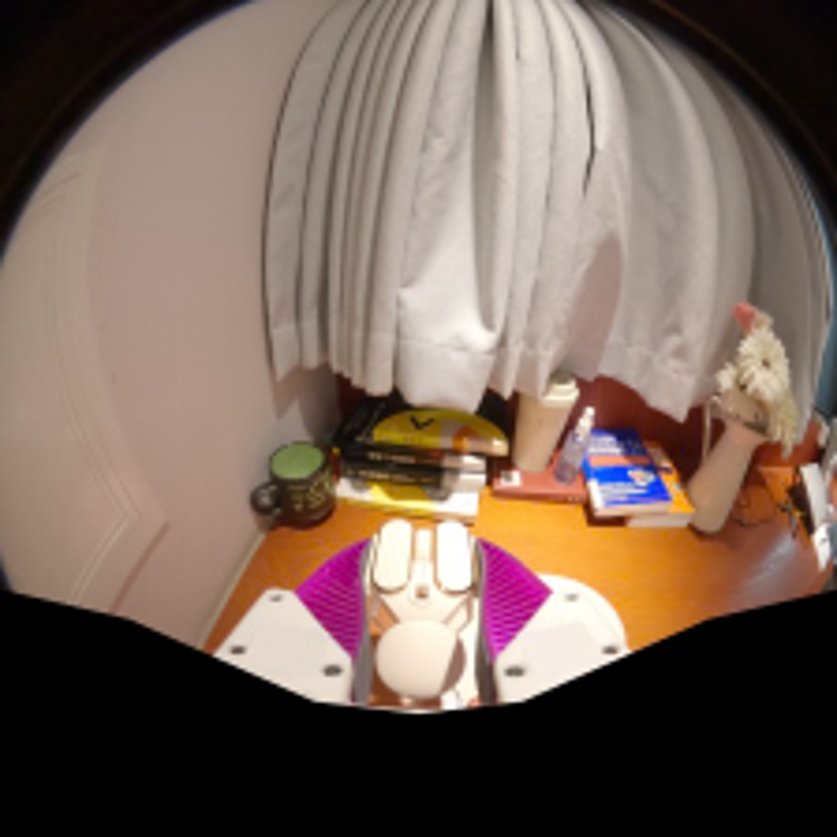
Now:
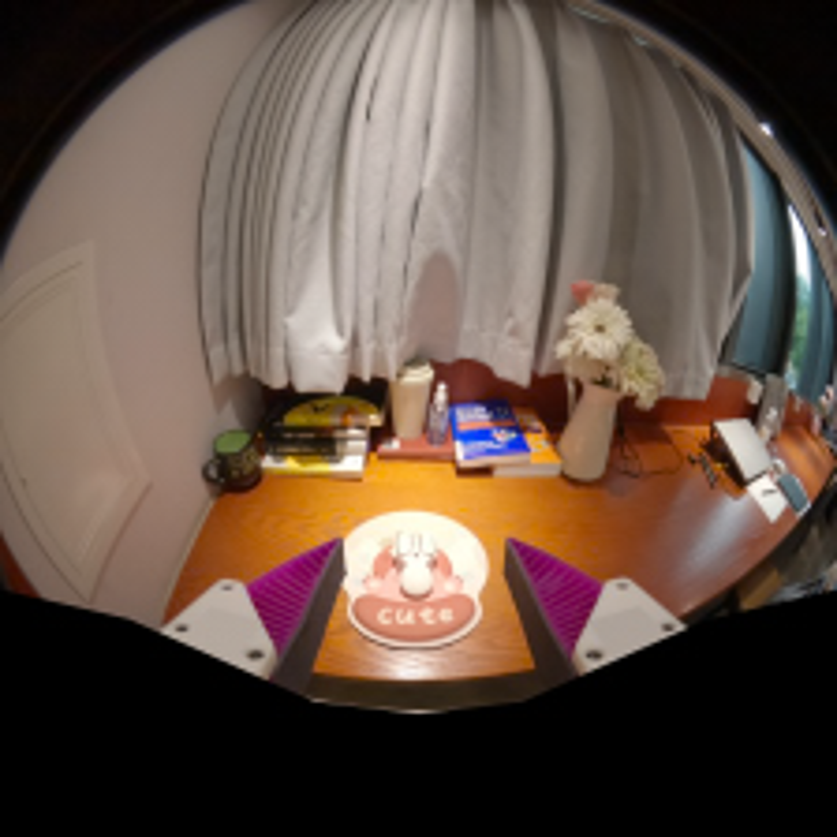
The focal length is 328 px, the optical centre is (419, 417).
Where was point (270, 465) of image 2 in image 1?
[348, 493]
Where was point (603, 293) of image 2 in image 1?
[762, 322]
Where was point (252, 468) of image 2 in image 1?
[322, 500]
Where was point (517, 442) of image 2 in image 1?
[656, 487]
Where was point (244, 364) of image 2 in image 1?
[324, 353]
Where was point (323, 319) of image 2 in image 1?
[460, 300]
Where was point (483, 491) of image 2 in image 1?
[618, 546]
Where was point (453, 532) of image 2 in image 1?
[591, 604]
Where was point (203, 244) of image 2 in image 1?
[277, 179]
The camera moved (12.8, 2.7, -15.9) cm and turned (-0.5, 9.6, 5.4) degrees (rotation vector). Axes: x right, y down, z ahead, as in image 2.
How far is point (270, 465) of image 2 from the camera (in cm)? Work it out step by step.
In image 1: (348, 493)
Lens distortion: too large to triangulate
Depth by eye: about 61.4 cm
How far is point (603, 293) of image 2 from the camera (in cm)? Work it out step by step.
In image 1: (762, 322)
Lens distortion: too large to triangulate
Depth by eye: about 47.0 cm
